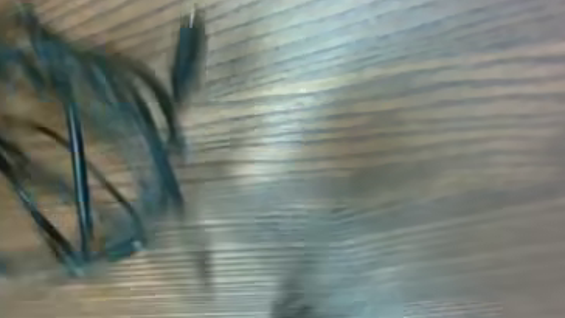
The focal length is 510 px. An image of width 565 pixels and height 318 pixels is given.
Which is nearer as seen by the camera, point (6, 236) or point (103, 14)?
point (103, 14)

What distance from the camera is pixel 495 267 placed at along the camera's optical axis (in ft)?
0.949

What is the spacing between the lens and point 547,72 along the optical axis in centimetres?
27.1

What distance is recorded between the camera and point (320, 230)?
29.7 centimetres

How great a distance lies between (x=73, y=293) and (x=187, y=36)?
0.618 ft

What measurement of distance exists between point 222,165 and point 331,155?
63 mm

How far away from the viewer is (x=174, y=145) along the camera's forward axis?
0.299 metres

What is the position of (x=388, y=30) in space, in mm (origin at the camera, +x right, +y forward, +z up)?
(53, 275, 66)

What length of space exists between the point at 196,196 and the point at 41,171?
4.23 inches

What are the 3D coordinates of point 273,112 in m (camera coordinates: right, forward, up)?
(-0.006, 0.289, 0.026)

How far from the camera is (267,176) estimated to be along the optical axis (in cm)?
29.5

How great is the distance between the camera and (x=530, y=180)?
28.0 cm

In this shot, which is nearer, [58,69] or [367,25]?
[367,25]

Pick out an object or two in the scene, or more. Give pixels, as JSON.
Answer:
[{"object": "cables", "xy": [27, 106]}]

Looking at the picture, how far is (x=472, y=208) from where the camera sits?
0.936ft

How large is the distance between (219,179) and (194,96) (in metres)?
0.051

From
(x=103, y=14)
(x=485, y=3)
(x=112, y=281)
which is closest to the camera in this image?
(x=485, y=3)

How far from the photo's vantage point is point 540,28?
0.878ft
